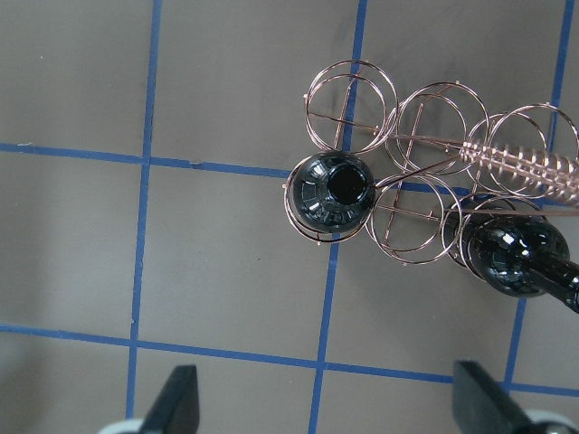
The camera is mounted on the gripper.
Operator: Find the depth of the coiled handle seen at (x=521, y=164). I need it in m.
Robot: 0.187
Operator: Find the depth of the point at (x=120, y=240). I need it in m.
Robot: 0.530
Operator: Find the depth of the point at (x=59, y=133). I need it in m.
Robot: 0.518
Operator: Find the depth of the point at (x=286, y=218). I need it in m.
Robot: 0.518
